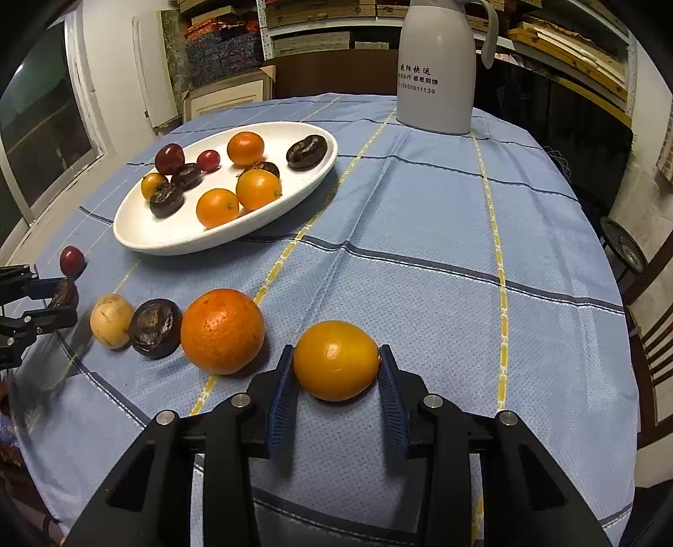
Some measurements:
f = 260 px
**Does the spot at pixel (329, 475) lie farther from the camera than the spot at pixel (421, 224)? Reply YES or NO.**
NO.

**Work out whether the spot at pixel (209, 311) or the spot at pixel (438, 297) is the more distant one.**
spot at pixel (438, 297)

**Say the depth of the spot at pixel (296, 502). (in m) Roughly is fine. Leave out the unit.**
0.09

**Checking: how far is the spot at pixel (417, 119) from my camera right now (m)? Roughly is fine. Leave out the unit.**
0.35

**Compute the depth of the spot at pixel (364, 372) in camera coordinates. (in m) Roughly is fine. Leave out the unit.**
0.10

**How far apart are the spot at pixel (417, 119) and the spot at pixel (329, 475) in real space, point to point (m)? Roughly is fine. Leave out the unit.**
0.46

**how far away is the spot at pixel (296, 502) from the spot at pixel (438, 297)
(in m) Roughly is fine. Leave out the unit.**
0.14

